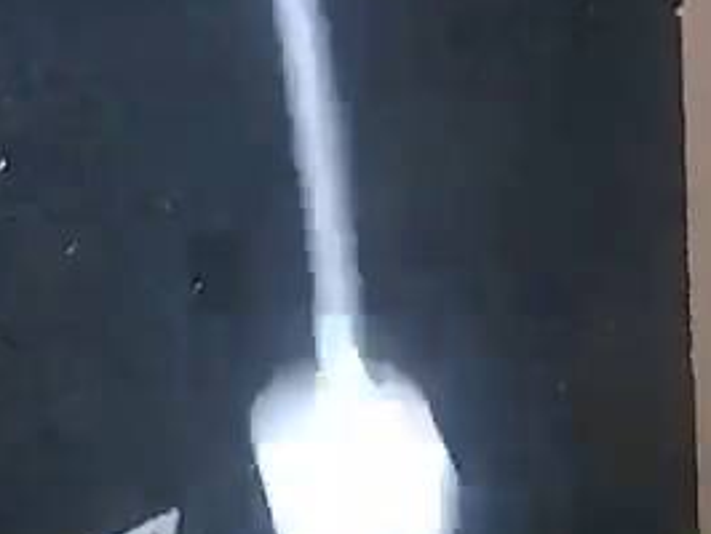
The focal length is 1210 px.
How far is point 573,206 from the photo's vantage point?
0.575 ft

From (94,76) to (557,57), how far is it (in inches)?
2.43

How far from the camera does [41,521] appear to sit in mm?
187

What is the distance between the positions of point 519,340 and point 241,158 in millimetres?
50

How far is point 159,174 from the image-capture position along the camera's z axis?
0.553 ft

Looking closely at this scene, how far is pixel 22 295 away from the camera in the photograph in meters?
0.173

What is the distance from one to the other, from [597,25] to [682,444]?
67 millimetres

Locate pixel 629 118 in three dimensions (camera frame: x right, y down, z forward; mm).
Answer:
(38, -20, 171)

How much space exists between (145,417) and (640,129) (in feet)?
0.272

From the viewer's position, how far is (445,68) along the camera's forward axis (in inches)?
6.57

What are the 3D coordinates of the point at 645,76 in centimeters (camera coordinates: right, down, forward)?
(3.9, -2.6, 16.8)

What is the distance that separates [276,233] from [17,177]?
1.43 inches

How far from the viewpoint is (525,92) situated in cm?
16.9

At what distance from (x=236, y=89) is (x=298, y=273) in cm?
2.8

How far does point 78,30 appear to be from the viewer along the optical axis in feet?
0.527

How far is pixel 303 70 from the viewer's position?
0.541 ft

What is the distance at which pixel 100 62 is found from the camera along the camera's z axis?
16.2 cm

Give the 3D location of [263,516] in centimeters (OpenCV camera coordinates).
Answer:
(-1.5, 4.0, 18.9)
